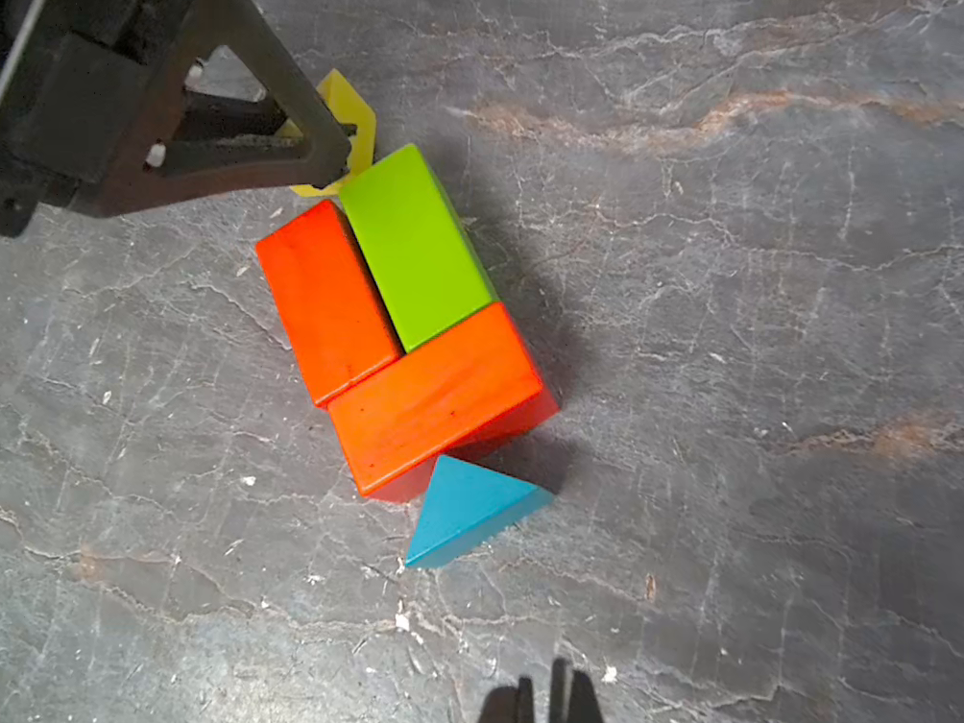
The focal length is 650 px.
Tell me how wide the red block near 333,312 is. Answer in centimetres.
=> 3.1 centimeters
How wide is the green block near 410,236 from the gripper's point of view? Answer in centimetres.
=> 3.1 centimeters
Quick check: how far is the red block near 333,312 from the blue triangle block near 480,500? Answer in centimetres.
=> 7.3 centimeters
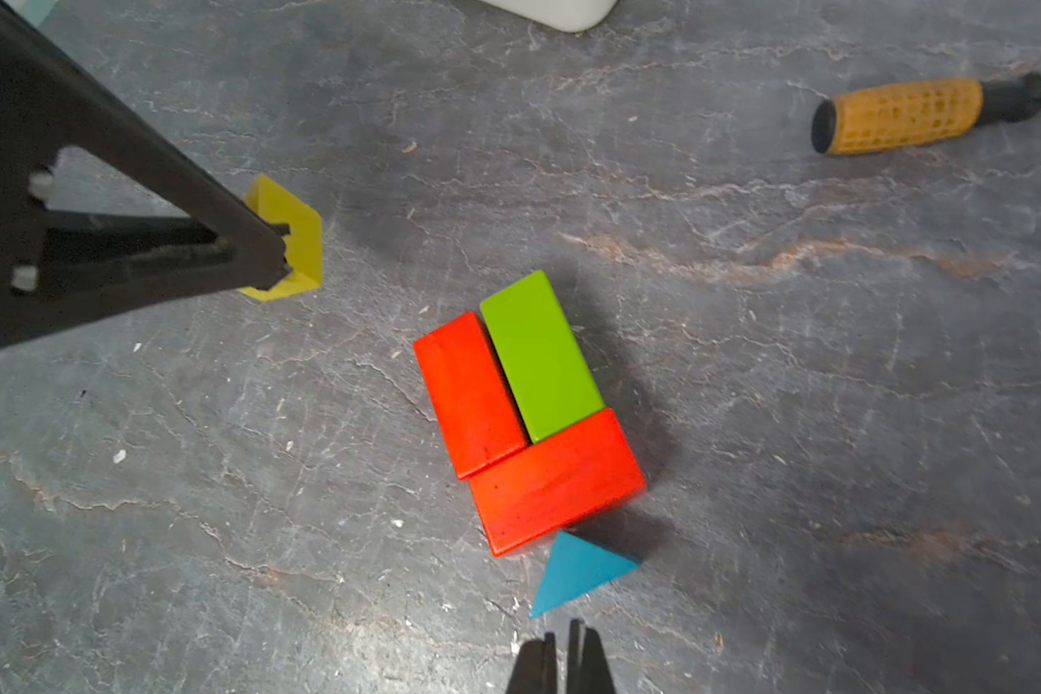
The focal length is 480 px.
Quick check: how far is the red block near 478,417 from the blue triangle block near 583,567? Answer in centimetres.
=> 6.5 centimeters
